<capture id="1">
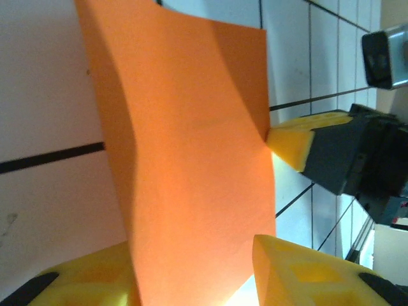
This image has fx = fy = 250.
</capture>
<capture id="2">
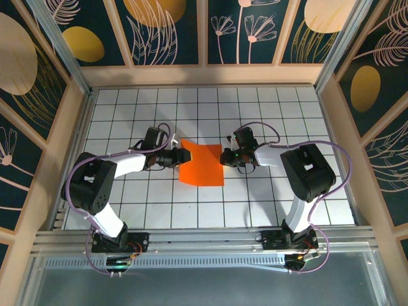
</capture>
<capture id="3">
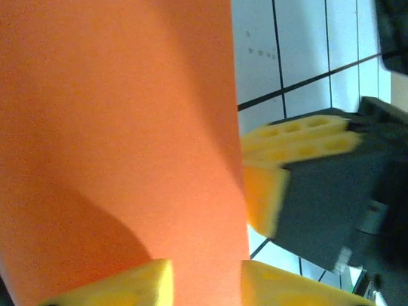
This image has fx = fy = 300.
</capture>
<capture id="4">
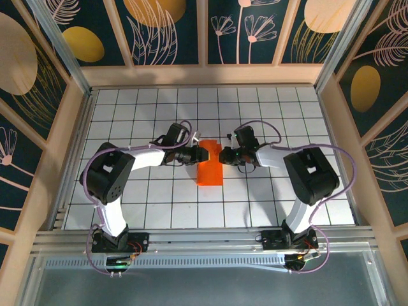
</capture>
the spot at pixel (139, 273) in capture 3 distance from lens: 3.1 inches
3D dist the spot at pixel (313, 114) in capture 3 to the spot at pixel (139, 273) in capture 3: 4.8 inches
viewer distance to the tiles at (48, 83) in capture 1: 3.7 inches
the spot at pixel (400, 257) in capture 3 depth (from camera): 4.7 inches
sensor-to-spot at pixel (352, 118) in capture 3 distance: 5.6 inches
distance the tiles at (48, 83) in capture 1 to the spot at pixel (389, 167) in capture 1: 8.1 inches
